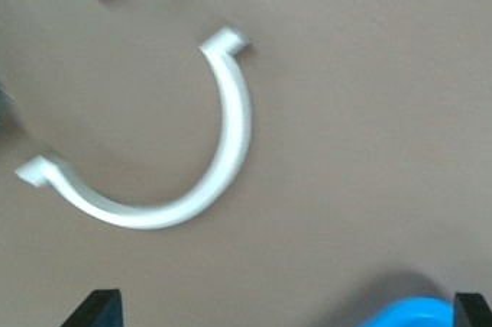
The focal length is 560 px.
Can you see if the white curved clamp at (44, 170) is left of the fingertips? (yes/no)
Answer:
yes
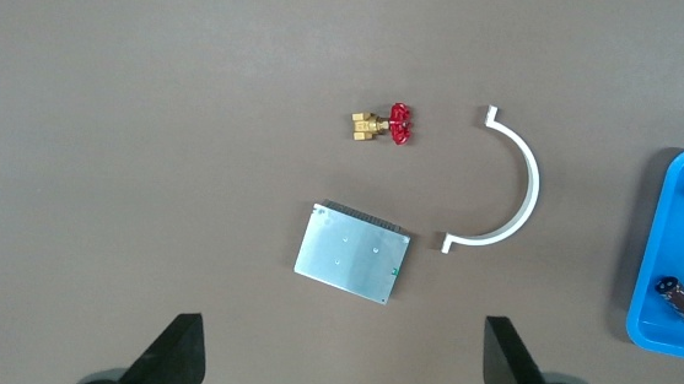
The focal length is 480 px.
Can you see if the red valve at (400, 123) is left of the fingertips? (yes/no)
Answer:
no
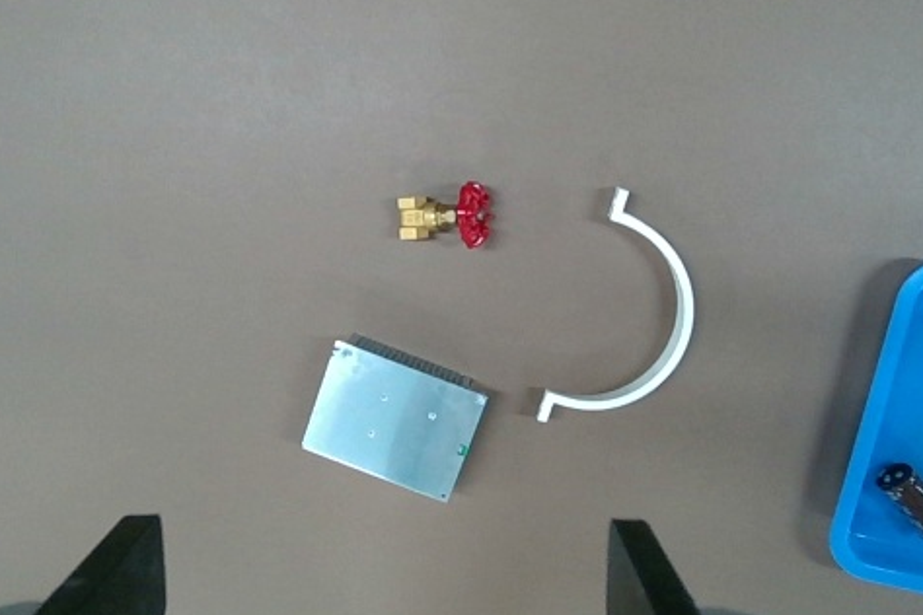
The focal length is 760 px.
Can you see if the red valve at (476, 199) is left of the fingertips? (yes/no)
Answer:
no
